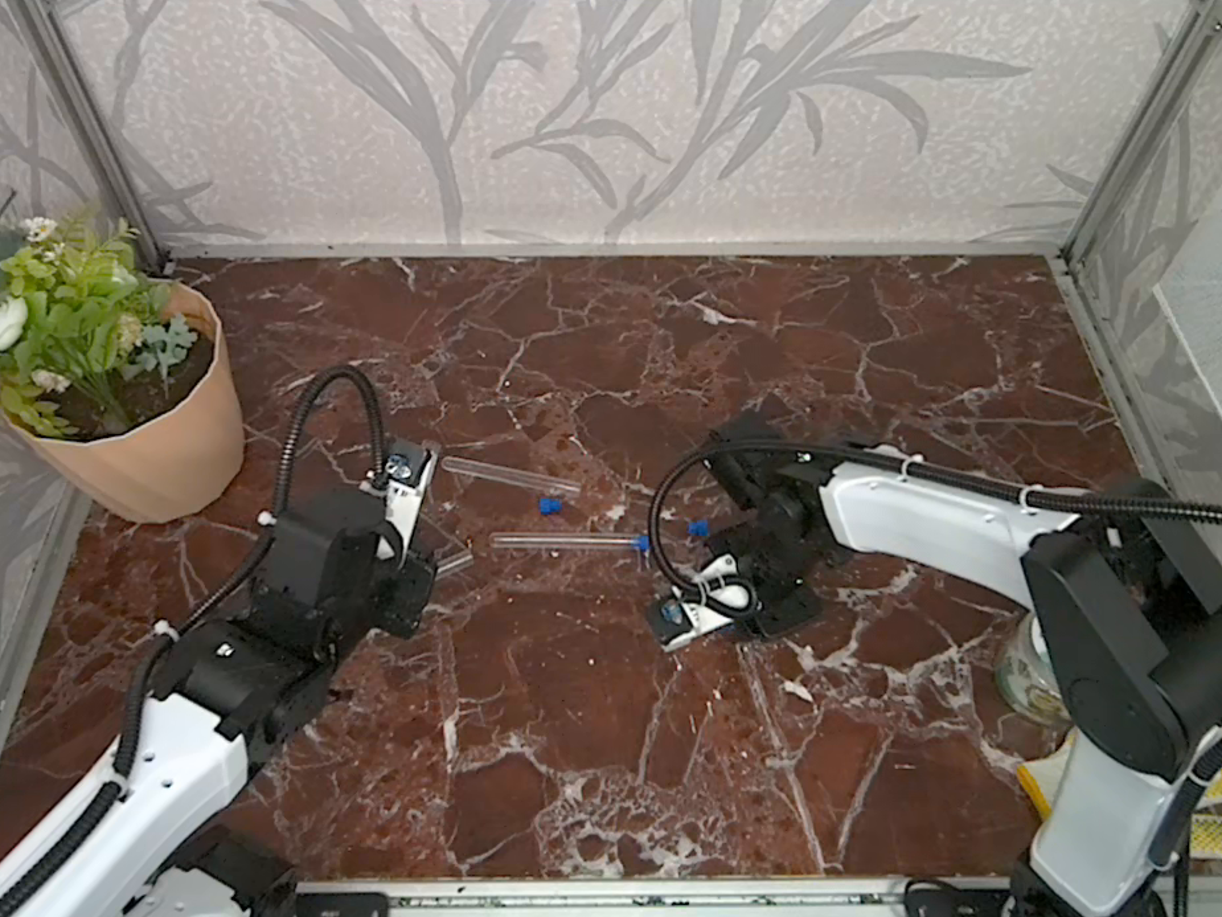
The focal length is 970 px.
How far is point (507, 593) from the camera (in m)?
0.94
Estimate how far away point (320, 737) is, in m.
0.85
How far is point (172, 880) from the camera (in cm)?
63.1
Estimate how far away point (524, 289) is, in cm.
119.9
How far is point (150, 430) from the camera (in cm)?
84.7
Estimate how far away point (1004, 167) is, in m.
1.19
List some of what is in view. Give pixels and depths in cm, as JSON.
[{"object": "clear test tube", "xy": [525, 541], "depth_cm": 97.2}, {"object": "terracotta pot with green plant", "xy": [122, 385], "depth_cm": 95.3}]
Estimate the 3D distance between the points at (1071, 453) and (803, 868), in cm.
53.2
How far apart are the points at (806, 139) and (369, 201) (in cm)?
53.6
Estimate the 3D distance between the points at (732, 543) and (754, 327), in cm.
36.3
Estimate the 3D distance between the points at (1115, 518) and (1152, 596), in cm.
5.4
